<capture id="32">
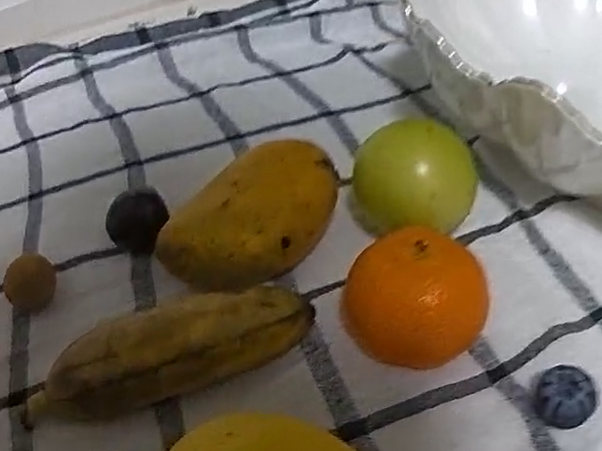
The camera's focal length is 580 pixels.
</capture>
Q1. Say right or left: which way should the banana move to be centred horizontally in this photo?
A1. right

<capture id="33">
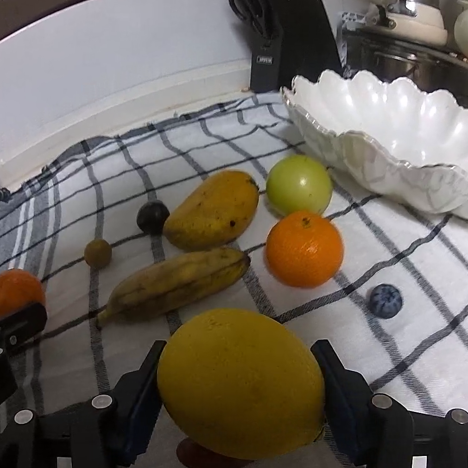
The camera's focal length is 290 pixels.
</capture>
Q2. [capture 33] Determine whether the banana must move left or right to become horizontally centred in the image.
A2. right

